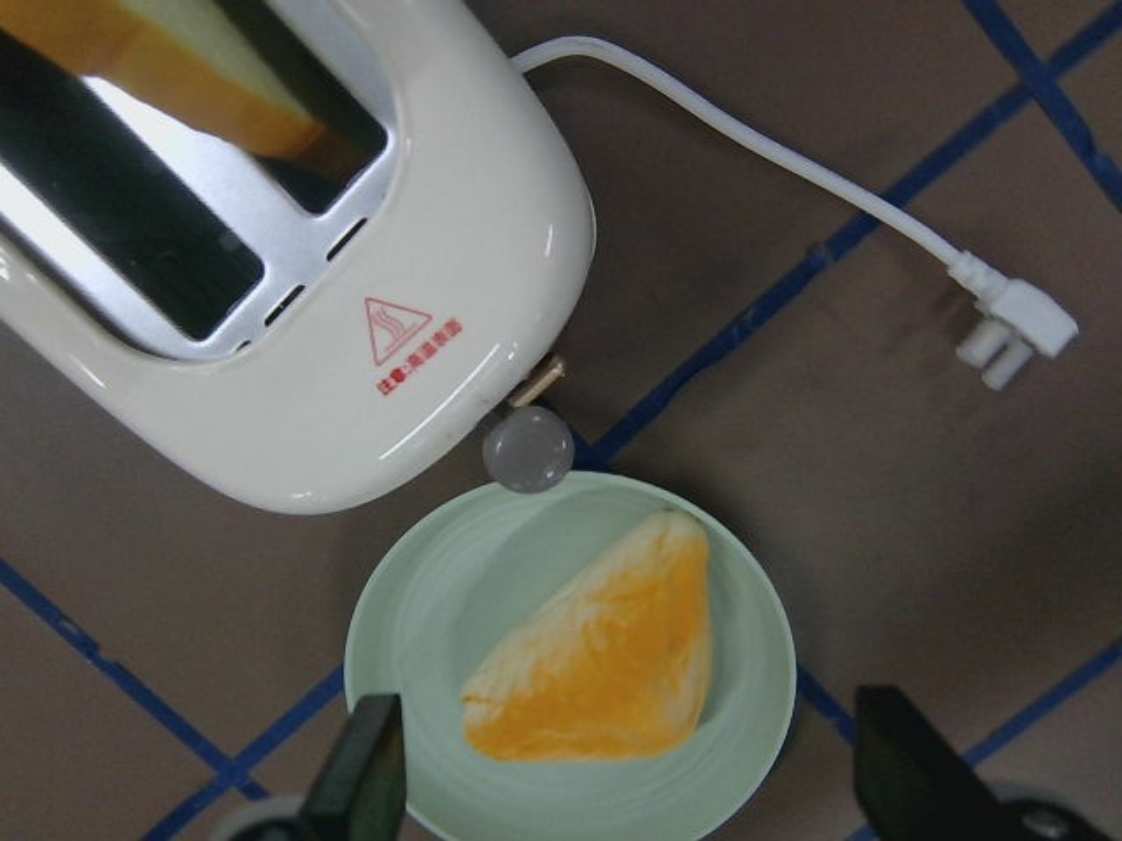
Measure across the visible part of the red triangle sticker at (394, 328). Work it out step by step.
True size: about 1.3 cm
Endpoints: (371, 332), (426, 323)
Size in pixels = sqrt((426 - 371)^2 + (332 - 323)^2) = 56 px
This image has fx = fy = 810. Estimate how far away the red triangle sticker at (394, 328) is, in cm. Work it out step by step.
Depth = focal length * true size / size in pixels = 810 * 1.3 / 56 = 18.8 cm
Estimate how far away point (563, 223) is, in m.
0.189
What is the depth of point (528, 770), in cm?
39.0
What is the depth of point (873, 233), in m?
0.336
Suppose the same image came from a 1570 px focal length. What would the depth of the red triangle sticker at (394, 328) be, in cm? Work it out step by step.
Depth = focal length * true size / size in pixels = 1570 * 1.3 / 56 = 36.4 cm
